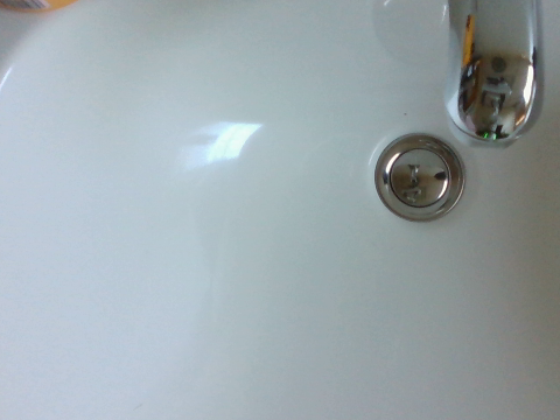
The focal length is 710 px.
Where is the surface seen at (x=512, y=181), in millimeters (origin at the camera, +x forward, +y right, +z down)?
(338, 112, -14)

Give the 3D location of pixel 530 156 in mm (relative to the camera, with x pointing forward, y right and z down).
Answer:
(337, 120, -25)

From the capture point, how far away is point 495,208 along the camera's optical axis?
13.38 inches

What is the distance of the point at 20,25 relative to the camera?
0.33 m

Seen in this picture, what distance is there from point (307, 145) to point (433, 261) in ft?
0.27

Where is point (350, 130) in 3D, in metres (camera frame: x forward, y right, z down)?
(0.344, 0.034, -0.039)

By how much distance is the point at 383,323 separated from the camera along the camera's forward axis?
34.0 cm

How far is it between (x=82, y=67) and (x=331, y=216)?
13.7 centimetres

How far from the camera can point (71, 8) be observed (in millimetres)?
332

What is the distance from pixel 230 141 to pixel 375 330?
0.12 metres

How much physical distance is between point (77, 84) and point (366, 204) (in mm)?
148

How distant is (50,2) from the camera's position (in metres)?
0.33

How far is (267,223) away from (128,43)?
106 mm

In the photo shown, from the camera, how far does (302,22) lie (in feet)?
1.07

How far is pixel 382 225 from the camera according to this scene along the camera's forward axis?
344 millimetres

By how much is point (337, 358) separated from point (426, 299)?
52mm

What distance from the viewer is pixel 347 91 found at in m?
0.34

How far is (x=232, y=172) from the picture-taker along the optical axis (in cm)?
34.6
